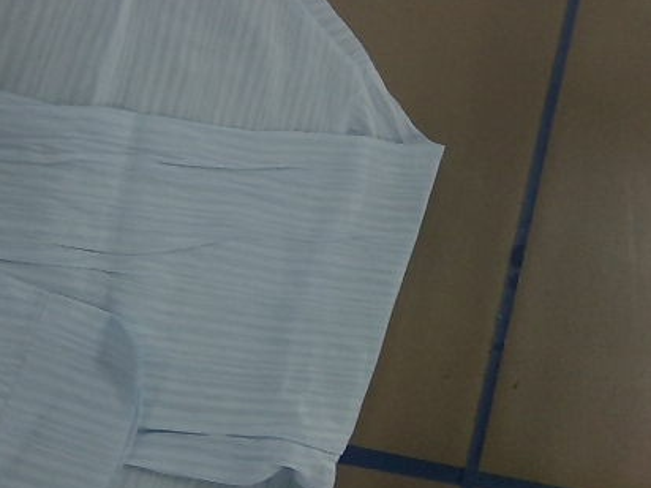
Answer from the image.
Has point x=89, y=278 got more than 14 inches of space between it and the camera?
(A) No (B) Yes
A
How far off is point x=48, y=466 from whoever took this picture?
(A) 23.2 inches (B) 106.2 inches (C) 49.7 inches (D) 10.9 inches
D
Tell me if point x=569, y=198 is beyond 10 inches from the camera.
(A) No (B) Yes
B
i need the depth for point x=297, y=381
(A) 13.2 inches (B) 8.8 inches
A
Which is farther from the spot the photo was taken from, point x=108, y=183 or point x=639, y=32?
(A) point x=639, y=32 (B) point x=108, y=183
A
For this image, determine the depth of point x=610, y=411.
(A) 9.3 inches (B) 19.3 inches (C) 40.1 inches (D) 4.5 inches
B
How far would I have to move to get from point x=89, y=278 to point x=48, y=466 in a straight line?
(A) 4.9 inches (B) 1.8 inches (C) 1.1 inches (D) 3.0 inches
D
